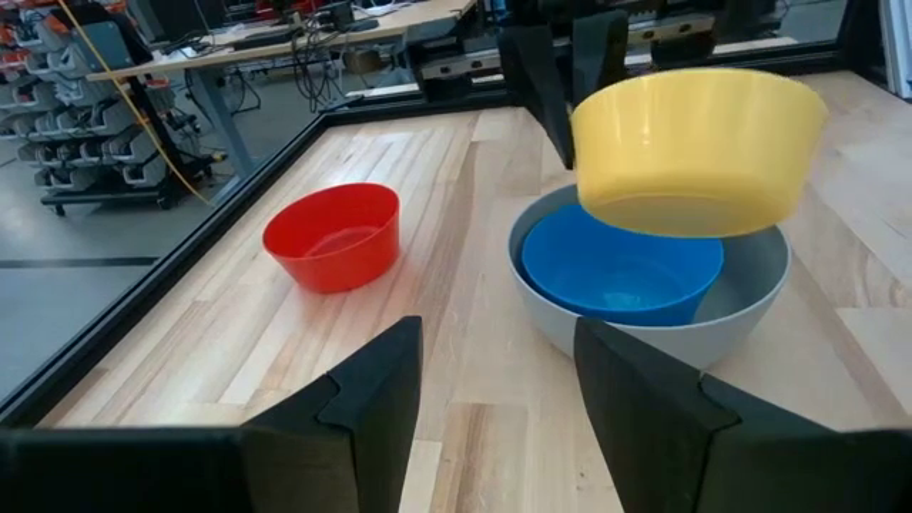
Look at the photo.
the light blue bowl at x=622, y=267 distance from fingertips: 0.248m.
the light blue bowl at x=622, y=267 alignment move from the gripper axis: Right 0.106m, down 0.063m.
